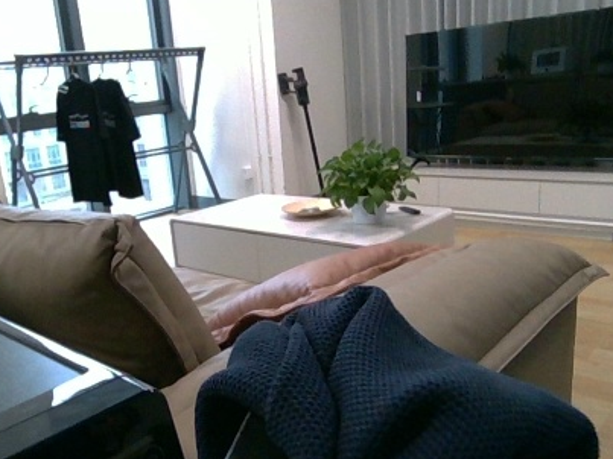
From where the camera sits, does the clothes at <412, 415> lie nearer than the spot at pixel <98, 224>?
Yes
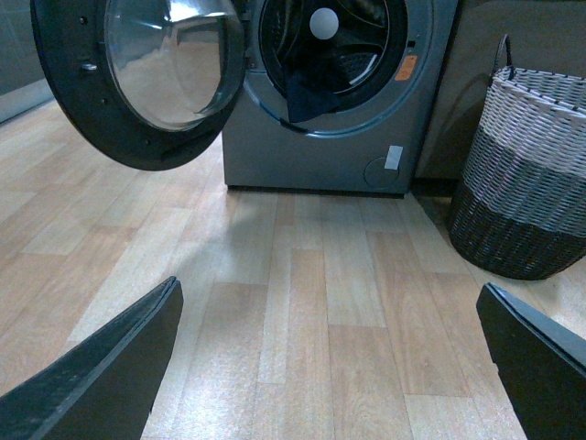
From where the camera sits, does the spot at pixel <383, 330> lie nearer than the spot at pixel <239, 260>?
Yes
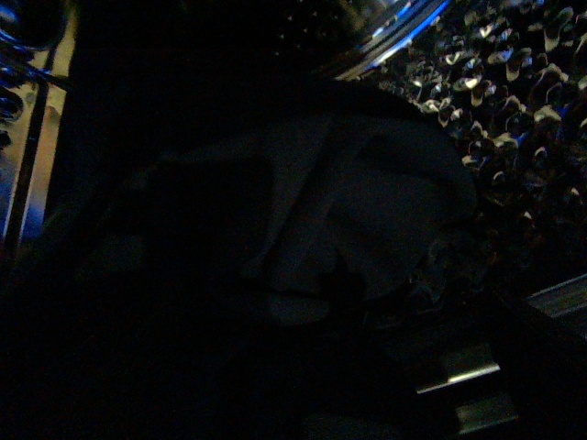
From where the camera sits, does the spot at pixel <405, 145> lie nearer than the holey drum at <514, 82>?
Yes
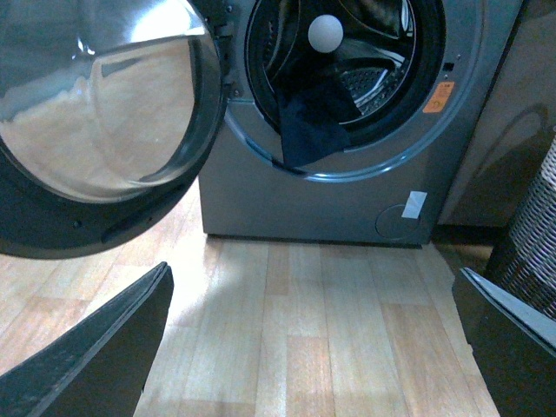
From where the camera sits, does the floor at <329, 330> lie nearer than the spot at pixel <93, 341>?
No
